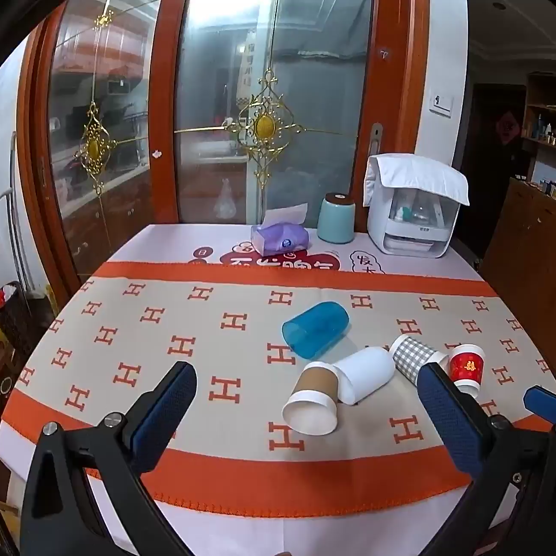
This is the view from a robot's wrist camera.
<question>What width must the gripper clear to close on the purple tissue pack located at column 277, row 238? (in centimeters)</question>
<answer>8.0 cm</answer>
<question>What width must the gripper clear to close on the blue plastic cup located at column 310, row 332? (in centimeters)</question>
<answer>7.5 cm</answer>
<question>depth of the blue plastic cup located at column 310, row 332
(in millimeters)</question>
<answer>397 mm</answer>
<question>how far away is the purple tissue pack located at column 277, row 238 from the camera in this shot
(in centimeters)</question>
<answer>67.3 cm</answer>
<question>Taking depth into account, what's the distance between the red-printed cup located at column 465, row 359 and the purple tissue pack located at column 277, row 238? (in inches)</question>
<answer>20.4 in</answer>
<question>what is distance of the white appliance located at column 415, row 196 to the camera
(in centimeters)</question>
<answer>67.1 cm</answer>
